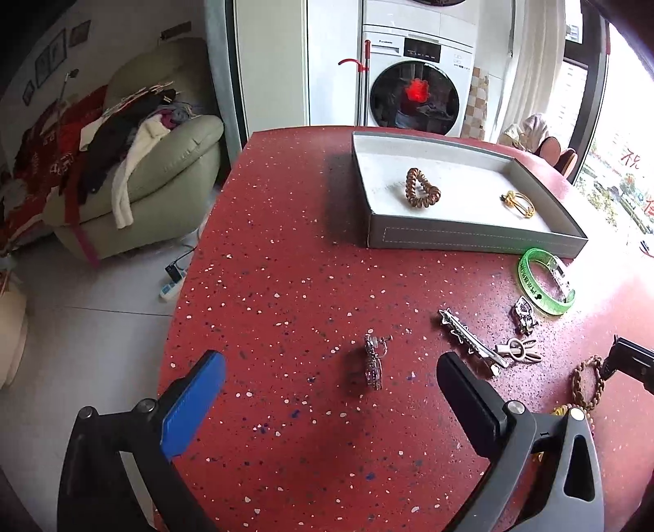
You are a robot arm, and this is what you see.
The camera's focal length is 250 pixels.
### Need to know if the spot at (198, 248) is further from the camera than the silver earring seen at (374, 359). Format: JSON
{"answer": true}

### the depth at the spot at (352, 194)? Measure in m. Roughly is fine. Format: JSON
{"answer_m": 0.27}

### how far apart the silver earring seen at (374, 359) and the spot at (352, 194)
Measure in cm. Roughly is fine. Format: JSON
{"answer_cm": 18}

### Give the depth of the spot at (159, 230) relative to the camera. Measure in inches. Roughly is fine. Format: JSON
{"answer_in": 32}

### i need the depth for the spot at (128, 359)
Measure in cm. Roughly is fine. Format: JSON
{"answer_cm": 67}

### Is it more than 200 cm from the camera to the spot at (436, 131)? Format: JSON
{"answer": false}

